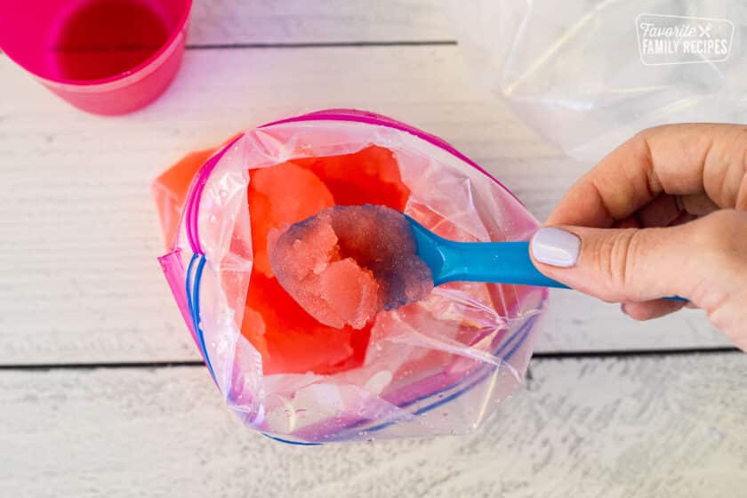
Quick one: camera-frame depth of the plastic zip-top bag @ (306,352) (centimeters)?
36.9cm

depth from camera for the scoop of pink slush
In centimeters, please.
33.7cm

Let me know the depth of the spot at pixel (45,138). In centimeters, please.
40.2cm

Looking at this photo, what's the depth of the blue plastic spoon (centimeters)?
34.3cm

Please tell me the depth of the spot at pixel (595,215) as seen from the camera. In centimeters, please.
35.2cm

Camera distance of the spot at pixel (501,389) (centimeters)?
36.9cm

